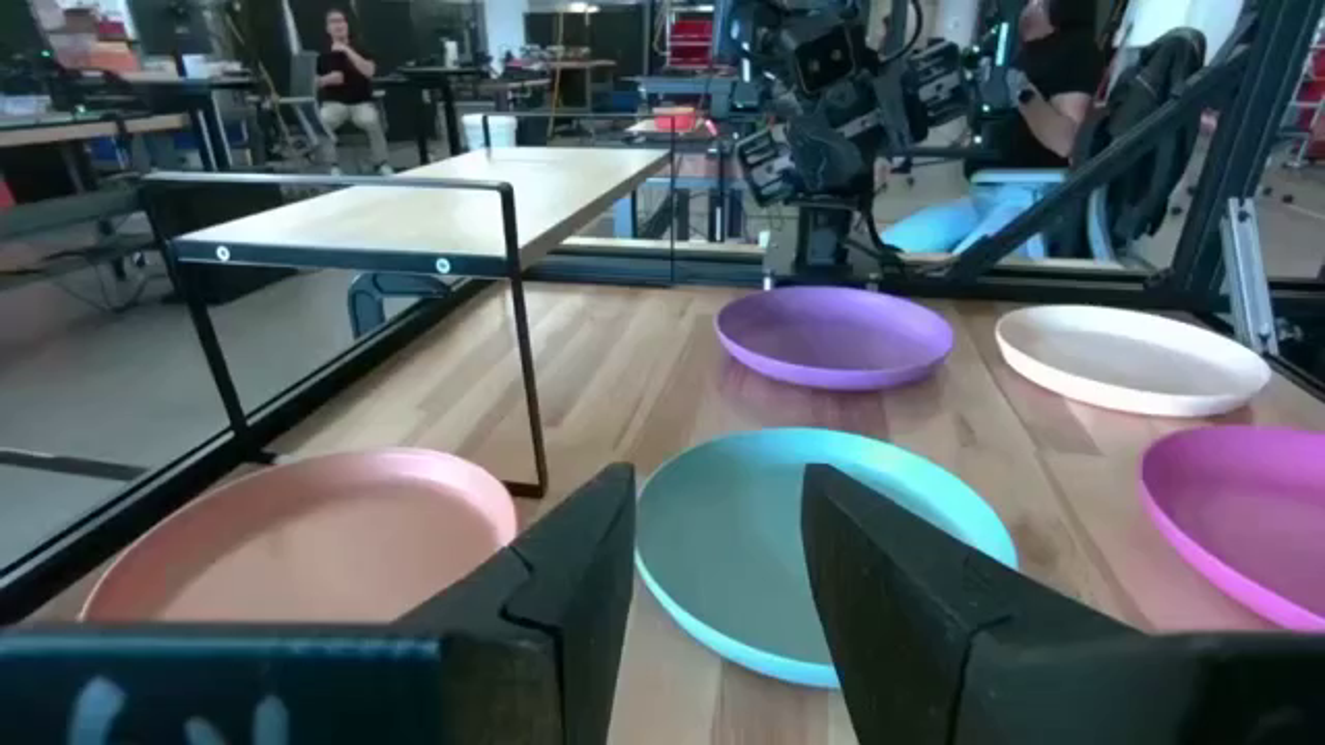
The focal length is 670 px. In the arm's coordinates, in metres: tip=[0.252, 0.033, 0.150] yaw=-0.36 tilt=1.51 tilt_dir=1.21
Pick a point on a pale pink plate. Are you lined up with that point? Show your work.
Pale pink plate: at (338, 537)
Where the gripper would land if lowered vertically: below the picture
Offset right in the picture ~ -0.192 m
Offset up in the picture ~ 0.204 m
Picture right, in the arm's axes = (cos(yaw), sin(yaw)) = (cos(-0.36), sin(-0.36)) = (0.936, -0.352)
Picture up, in the arm's axes = (-sin(yaw), cos(yaw)) = (0.352, 0.936)
Move = offset right * picture right + offset up * picture up = -0.192 * (0.936, -0.352) + 0.204 * (0.352, 0.936) = (-0.108, 0.259) m
Target = tip + move = (0.252, 0.033) + (-0.108, 0.259) = (0.144, 0.292) m
Distance to move = sqrt((-0.108)**2 + 0.259**2) = 0.281 m
Lined up (within 0.02 m)? 0.281 >= 0.02, so no
